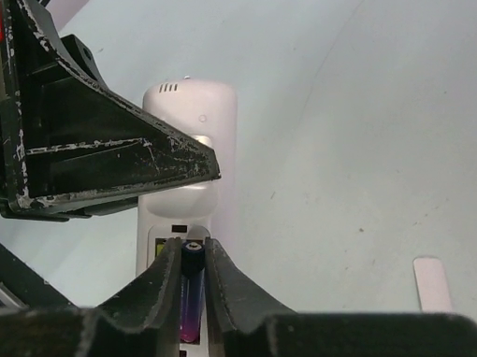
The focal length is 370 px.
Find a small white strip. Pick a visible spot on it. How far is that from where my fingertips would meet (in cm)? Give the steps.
Where the fingertips would meet: at (193, 247), depth ≈ 14.9 cm
Small white strip: at (430, 276), depth ≈ 37.0 cm
Forward = object depth - fingertip depth = 37.0 - 14.9 = 22.1 cm
Right of the fingertips ≈ 24.0 cm
Down from the fingertips ≈ 5.5 cm
Straight-line distance = sqrt(forward^2 + right^2 + down^2) = sqrt(22.1^2 + 24.0^2 + 5.5^2) = 33.1 cm
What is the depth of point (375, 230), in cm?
39.8
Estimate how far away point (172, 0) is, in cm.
60.8
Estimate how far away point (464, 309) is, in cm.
35.3
